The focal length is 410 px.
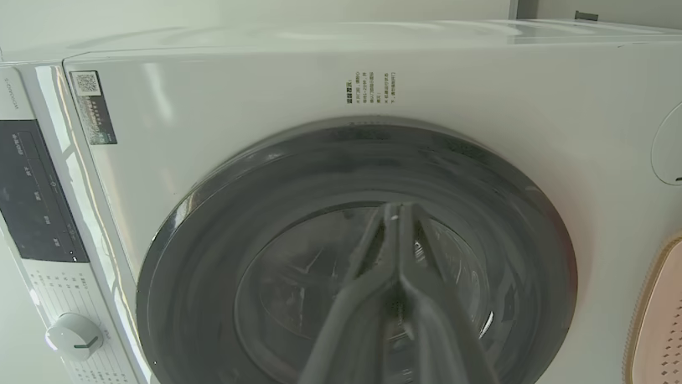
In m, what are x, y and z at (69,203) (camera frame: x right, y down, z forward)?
(-0.283, 0.013, 0.488)

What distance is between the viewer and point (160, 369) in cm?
48.0

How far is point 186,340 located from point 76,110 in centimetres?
25.2

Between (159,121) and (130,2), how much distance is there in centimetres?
71.4

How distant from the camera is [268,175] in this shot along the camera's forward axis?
1.333ft

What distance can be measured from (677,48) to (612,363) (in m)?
0.43

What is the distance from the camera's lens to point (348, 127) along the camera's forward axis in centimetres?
38.4

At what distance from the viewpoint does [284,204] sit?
0.43m

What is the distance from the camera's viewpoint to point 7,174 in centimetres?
49.3

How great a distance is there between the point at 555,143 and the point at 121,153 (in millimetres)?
433

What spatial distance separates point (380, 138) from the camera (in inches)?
15.24

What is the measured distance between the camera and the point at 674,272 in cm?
38.0

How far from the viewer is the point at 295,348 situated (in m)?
0.55

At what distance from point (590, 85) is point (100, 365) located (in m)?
0.68

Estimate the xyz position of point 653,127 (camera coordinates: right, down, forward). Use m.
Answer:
(0.342, -0.072, 0.401)

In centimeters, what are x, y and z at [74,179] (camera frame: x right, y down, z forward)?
(-27.0, -1.3, 47.3)

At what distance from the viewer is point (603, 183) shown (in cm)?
42.5

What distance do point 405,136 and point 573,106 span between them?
0.18 metres
